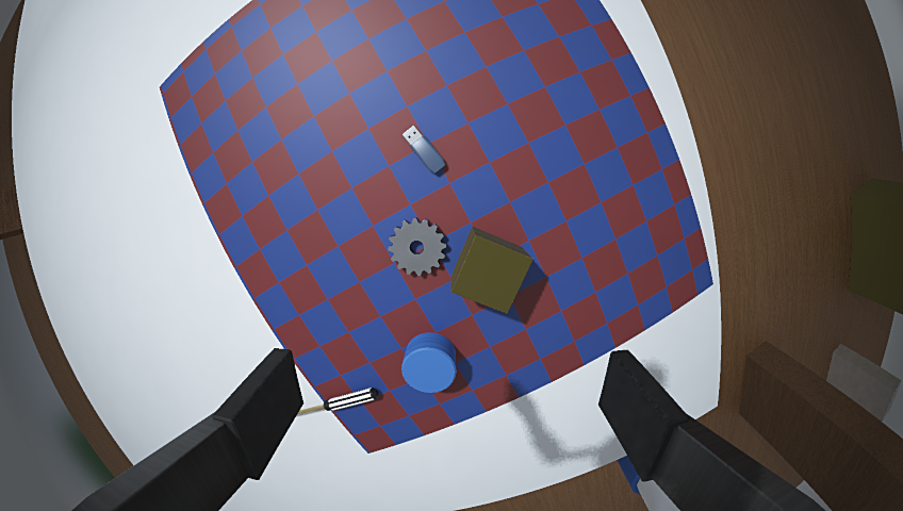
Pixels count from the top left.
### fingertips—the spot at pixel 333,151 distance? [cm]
23.5 centimeters

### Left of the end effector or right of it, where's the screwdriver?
Left

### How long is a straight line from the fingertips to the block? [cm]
15.0 centimeters

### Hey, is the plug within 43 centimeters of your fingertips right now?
Yes

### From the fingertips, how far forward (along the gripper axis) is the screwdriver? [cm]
18.1 centimeters

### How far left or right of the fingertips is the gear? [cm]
Left: 3.2 centimeters

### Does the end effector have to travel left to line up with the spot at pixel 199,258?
Yes

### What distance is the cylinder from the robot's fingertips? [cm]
18.5 centimeters

